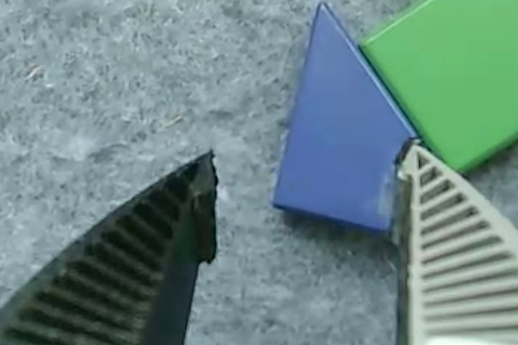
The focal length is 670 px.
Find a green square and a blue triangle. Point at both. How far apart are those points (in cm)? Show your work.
Green square: at (475, 61), depth ≈ 13.7 cm
Blue triangle: at (347, 135), depth ≈ 14.1 cm
Gap across the image ≈ 3.0 cm
Depth gap = 14.1 − 13.7 = 0.4 cm
Distance = √(gap across the image² + depth gap²) = √(3.0² + 0.4²) = 3.0 cm
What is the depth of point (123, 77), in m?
0.167
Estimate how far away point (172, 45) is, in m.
0.165
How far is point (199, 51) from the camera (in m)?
0.163
